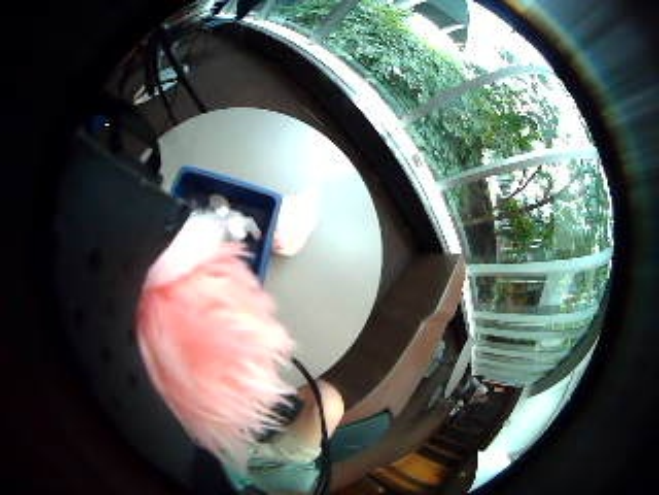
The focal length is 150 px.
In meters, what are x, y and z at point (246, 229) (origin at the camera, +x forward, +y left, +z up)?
(0.331, 0.205, 0.020)

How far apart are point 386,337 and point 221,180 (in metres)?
1.09

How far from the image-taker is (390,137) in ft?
3.38

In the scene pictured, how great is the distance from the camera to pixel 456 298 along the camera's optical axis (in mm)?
972

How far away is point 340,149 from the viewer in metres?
1.22

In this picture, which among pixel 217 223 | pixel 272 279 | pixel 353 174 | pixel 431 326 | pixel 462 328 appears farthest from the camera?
pixel 462 328

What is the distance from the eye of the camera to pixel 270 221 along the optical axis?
1.021 ft

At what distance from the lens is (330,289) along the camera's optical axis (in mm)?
465

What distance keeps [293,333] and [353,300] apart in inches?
8.60

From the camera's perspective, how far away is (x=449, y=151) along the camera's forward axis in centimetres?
100.2

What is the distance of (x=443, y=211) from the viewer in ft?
4.43

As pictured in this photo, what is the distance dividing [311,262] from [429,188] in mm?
1321

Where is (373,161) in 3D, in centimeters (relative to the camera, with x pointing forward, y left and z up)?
(126.4, -34.7, 67.8)

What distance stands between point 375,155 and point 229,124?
3.747ft

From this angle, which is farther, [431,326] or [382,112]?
[382,112]

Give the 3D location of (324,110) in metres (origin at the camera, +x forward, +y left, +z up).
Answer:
(1.212, 0.096, 1.227)

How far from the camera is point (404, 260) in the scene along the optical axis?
139.1 centimetres

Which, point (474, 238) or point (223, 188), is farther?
point (474, 238)

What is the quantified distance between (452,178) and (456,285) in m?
0.92

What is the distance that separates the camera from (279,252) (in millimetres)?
346

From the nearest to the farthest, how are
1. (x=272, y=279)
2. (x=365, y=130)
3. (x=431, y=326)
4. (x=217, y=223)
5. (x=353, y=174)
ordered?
(x=217, y=223), (x=272, y=279), (x=353, y=174), (x=431, y=326), (x=365, y=130)

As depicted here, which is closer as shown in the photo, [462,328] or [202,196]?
[202,196]

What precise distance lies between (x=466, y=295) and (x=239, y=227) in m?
2.44
